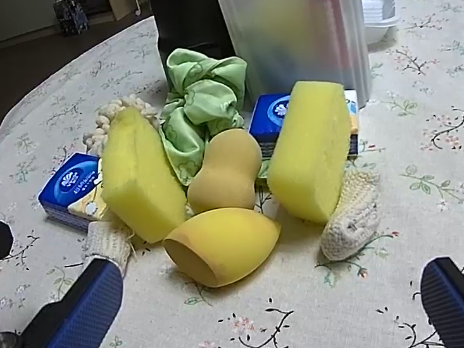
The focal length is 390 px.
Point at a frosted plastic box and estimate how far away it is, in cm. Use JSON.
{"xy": [288, 1], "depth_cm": 25.4}
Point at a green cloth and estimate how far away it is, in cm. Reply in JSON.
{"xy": [207, 90], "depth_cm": 24.7}
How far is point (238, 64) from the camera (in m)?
0.25
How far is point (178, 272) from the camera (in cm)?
20.8
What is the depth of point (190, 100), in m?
0.24
